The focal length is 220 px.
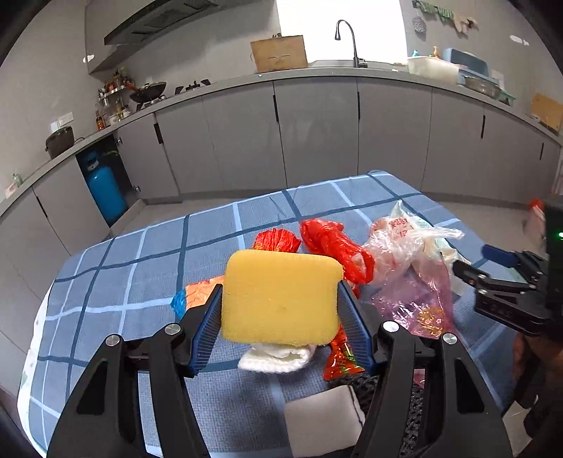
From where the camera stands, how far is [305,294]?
11.3 cm

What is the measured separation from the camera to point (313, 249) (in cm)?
26.9

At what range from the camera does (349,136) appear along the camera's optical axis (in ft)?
3.434

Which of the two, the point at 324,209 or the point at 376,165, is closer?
the point at 324,209

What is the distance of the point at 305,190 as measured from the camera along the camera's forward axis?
44.0 centimetres

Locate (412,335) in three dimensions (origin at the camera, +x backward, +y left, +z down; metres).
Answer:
(-0.064, -0.050, 0.039)

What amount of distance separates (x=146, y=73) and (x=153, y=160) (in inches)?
41.06

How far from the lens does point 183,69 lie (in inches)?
53.12

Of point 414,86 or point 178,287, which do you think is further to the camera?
point 414,86

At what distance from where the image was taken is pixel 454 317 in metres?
0.187

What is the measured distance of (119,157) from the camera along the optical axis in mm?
1406

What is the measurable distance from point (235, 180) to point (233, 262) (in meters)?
1.325

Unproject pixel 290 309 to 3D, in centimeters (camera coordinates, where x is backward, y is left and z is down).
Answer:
(-11.0, -0.6, 4.1)

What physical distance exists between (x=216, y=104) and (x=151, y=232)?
97.1 cm

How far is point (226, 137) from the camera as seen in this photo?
3.870 feet

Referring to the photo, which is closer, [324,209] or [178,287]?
[178,287]

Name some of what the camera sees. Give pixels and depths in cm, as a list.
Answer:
- blue checked tablecloth (141, 254): 35.8 cm
- yellow sponge (282, 296): 11.1 cm

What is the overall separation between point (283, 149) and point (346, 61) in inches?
35.12
